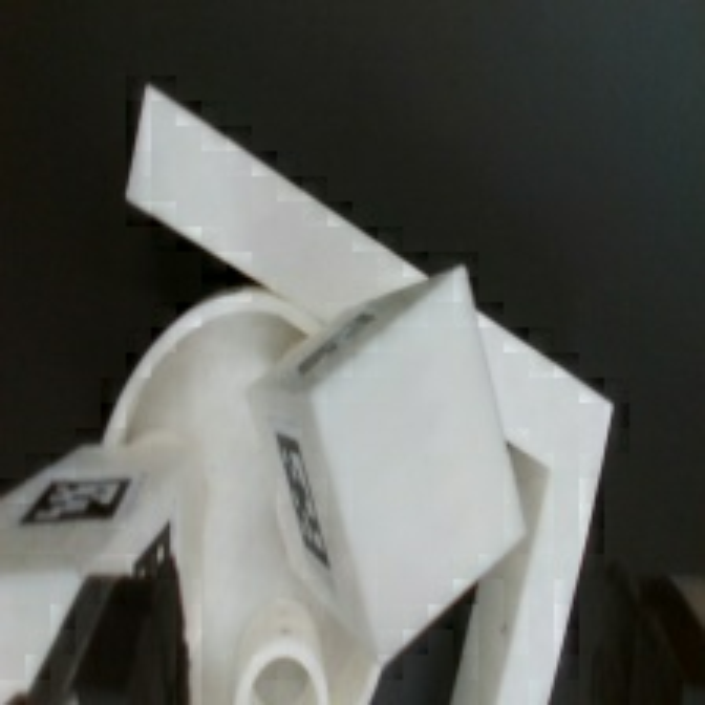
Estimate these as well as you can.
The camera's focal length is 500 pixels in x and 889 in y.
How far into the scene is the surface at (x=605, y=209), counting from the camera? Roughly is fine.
Around 21 cm.
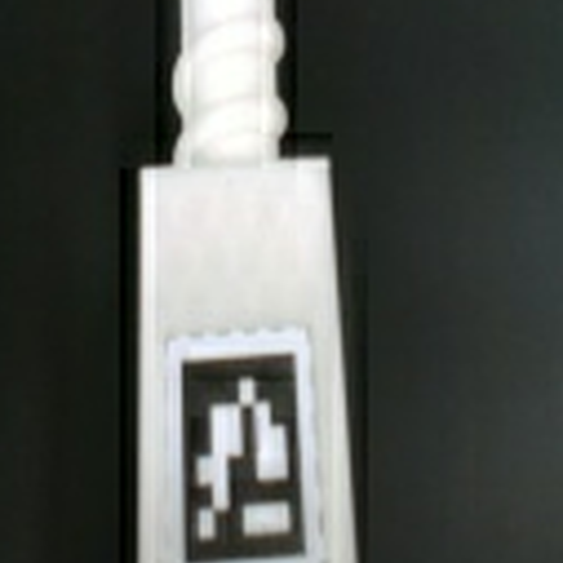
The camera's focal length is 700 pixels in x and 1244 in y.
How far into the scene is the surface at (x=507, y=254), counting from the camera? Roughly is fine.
Around 17 cm.
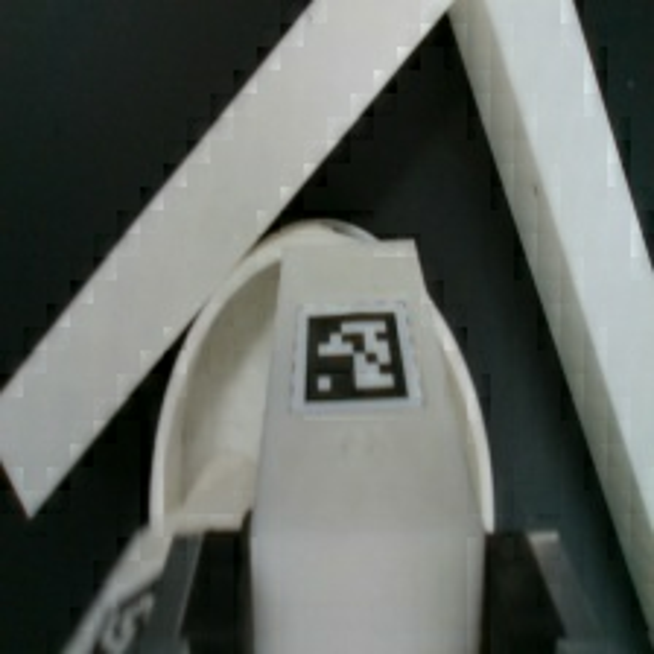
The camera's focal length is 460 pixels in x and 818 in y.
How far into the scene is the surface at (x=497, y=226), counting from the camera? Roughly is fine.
Around 16 cm.
